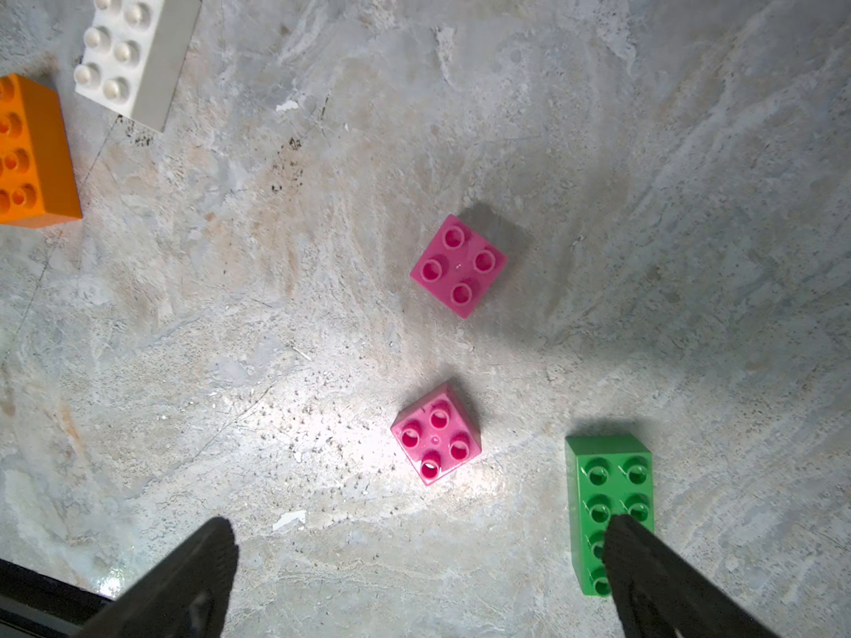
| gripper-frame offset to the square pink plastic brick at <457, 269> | 1.8 centimetres right, 3.6 centimetres up and 9.4 centimetres forward |
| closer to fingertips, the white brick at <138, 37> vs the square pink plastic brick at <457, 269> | the square pink plastic brick |
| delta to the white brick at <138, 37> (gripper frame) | 12.9 centimetres left, 12.2 centimetres up and 14.3 centimetres forward |
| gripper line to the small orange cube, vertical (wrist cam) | 8.5 centimetres up |
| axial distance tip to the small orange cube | 13.8 centimetres |
